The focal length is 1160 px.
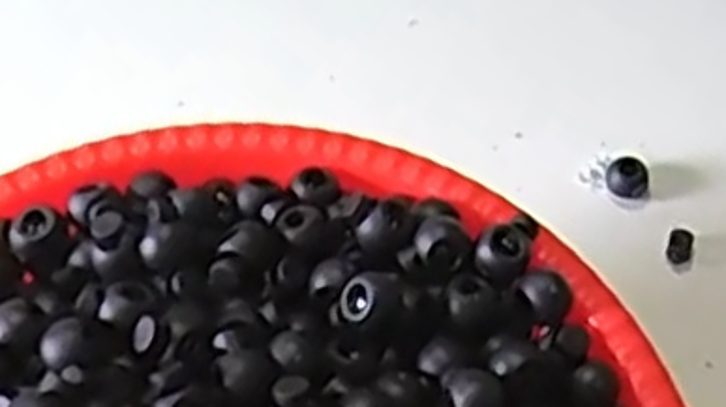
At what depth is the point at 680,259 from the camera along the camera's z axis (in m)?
0.414

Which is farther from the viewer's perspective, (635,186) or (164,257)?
(635,186)

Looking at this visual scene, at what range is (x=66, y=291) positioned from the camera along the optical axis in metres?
0.320

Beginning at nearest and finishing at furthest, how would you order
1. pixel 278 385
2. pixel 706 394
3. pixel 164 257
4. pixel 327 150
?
1. pixel 278 385
2. pixel 164 257
3. pixel 327 150
4. pixel 706 394

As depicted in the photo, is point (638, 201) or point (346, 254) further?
point (638, 201)

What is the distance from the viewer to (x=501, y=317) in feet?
1.006

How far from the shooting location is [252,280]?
0.308 meters

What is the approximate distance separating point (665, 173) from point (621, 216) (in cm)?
2.6

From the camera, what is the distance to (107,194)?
1.068 feet

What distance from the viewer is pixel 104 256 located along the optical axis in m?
0.307

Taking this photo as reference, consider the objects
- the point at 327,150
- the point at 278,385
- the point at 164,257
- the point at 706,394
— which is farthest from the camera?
the point at 706,394

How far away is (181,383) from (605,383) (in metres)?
0.106

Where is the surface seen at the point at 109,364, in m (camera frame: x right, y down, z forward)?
(-0.061, 0.039, 0.288)

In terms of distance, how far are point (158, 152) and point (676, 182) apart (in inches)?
7.91

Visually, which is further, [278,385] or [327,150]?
[327,150]

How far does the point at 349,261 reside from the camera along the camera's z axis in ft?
1.023

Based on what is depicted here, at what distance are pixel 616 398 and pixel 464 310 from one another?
0.146 ft

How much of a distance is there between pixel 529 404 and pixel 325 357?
0.170 ft

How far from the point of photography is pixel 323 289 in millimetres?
306

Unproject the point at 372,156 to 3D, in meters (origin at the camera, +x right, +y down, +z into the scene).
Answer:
(0.003, -0.014, 0.336)

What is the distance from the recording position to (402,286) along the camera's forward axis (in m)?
0.311

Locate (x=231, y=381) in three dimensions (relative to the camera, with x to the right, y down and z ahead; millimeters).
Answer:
(-31, 42, 276)
